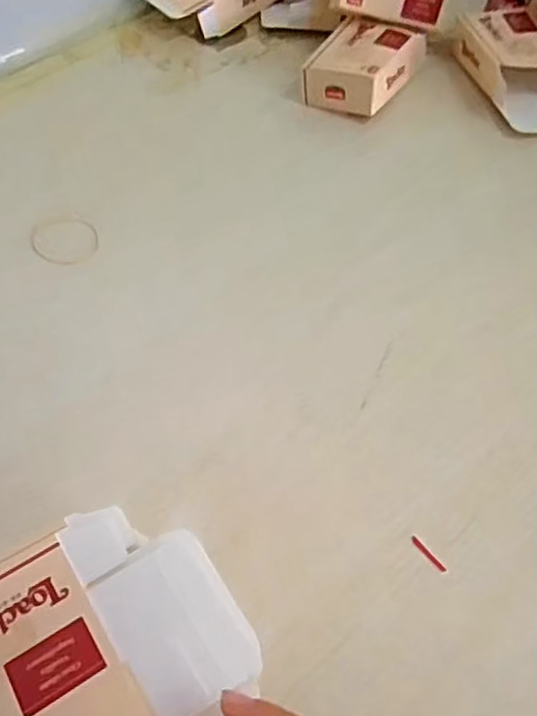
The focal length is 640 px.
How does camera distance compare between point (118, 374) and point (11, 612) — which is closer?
point (11, 612)

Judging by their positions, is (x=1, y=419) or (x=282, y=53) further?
(x=282, y=53)

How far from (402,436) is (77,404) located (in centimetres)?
20.6

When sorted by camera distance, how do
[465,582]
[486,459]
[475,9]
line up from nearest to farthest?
[465,582]
[486,459]
[475,9]

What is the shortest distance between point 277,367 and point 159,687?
0.221m

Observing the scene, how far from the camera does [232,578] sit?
33.7cm

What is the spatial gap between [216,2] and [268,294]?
361mm

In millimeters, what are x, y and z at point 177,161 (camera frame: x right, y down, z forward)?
(-77, -163, 538)

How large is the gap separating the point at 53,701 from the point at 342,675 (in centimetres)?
14.4

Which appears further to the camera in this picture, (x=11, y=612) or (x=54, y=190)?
(x=54, y=190)

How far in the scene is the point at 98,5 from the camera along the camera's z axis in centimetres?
63.7

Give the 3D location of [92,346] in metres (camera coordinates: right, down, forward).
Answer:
(-0.120, -0.008, 0.427)

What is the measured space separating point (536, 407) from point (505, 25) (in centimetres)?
40.2

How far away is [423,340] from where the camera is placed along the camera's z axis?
442 millimetres

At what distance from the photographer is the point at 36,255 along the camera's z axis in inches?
18.75

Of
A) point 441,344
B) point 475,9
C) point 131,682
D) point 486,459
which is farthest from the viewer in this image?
point 475,9

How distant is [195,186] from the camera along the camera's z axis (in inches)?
20.77

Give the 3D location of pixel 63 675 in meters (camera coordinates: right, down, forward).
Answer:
(-0.083, 0.130, 0.247)

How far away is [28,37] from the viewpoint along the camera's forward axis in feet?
1.998

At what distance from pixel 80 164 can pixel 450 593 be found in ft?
1.376

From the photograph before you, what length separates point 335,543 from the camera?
355mm

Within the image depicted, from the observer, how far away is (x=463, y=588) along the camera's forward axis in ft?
1.127

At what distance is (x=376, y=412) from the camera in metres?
0.405
